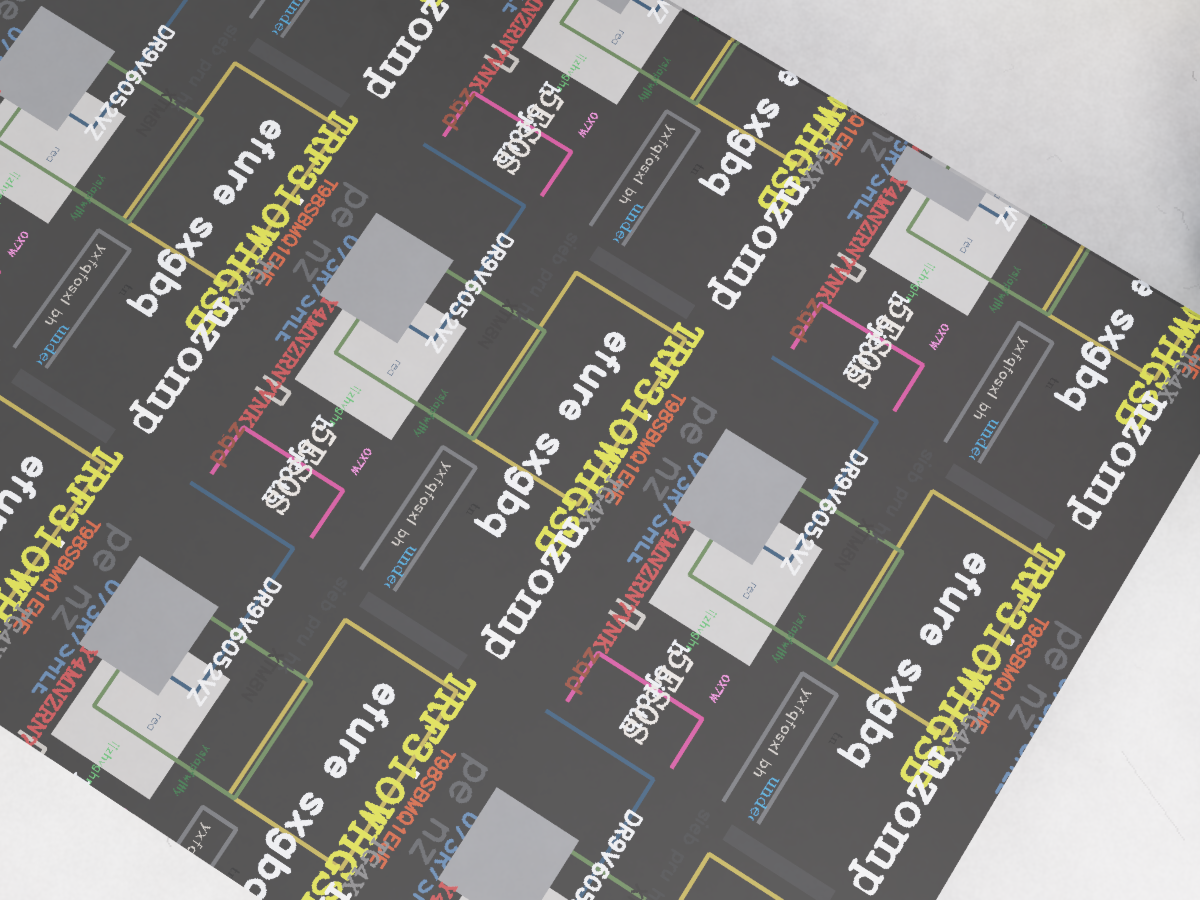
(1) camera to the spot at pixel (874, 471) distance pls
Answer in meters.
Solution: 0.334
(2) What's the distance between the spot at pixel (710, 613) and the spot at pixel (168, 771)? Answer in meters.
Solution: 0.086
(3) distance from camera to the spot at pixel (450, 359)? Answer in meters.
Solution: 0.338
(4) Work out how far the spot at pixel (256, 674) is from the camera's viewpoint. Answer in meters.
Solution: 0.327
